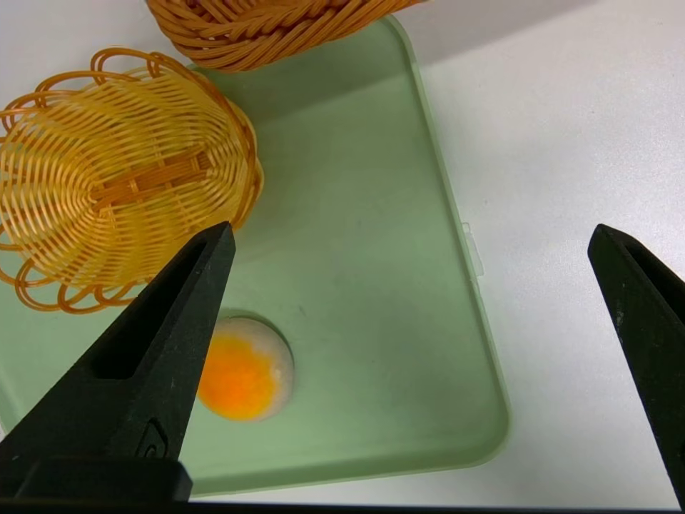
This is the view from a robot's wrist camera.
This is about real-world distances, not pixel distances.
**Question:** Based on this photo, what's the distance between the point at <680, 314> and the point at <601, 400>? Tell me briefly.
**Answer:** They're about 19.9 cm apart.

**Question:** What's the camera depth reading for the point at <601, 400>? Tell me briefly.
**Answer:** The point at <601, 400> sits about 25.3 cm away.

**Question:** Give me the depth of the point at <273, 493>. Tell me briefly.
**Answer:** About 33.5 cm from the camera.

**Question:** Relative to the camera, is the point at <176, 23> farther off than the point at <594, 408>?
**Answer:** no

